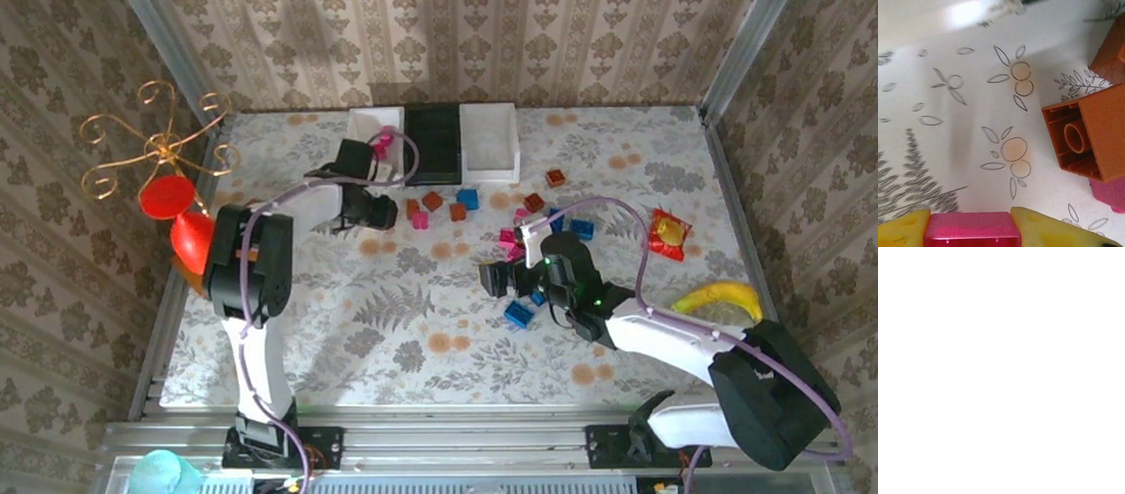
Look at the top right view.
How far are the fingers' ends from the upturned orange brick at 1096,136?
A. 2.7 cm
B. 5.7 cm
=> B
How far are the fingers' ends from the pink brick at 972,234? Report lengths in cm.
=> 1.9 cm
